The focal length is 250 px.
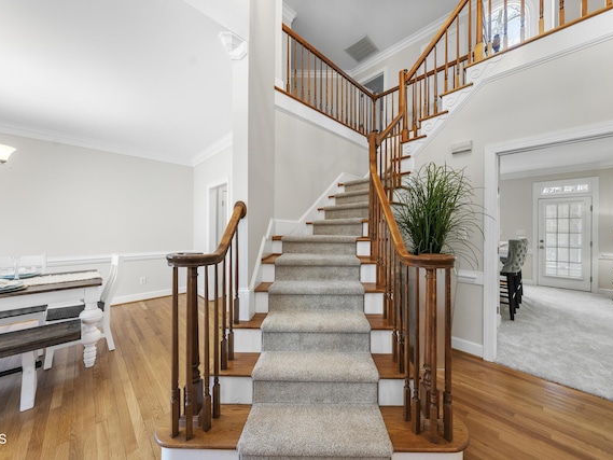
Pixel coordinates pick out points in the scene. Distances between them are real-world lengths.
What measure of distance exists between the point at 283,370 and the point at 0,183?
4.75 meters

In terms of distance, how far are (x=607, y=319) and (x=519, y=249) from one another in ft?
4.51

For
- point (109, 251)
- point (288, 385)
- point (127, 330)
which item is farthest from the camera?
point (109, 251)

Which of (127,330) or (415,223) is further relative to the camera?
(127,330)

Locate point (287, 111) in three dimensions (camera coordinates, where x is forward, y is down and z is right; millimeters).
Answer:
(2881, -1372, -215)

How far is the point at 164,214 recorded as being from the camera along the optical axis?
4902 mm

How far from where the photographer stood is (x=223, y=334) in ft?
5.25

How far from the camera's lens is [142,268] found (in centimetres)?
466

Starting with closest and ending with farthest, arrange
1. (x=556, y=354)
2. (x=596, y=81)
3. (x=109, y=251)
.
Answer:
(x=596, y=81) < (x=556, y=354) < (x=109, y=251)

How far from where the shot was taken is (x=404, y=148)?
3.01 metres

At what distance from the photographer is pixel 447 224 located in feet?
6.89

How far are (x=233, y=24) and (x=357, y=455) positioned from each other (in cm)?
269

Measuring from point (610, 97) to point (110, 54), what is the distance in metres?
4.01

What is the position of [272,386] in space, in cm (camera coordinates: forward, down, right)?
(145, 90, -20)

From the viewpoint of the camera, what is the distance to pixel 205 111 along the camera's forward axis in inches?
128

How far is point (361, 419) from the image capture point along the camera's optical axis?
1.30 metres

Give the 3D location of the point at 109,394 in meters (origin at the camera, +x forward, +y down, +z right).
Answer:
(1.93, 1.24, -1.48)

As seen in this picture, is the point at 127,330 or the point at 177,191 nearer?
the point at 127,330

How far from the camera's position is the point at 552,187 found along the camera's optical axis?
17.3 ft

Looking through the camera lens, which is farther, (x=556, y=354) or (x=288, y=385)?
(x=556, y=354)

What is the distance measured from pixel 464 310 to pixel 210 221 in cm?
414

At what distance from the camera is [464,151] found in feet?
8.11

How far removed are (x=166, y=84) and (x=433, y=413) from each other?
3.53 meters
